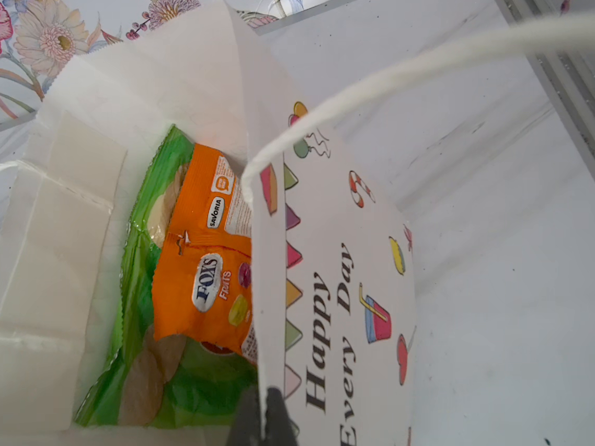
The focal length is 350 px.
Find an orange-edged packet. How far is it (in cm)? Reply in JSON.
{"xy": [203, 308], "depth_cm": 19.8}
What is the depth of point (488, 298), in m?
0.316
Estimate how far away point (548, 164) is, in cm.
33.9
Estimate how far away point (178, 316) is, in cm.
19.3
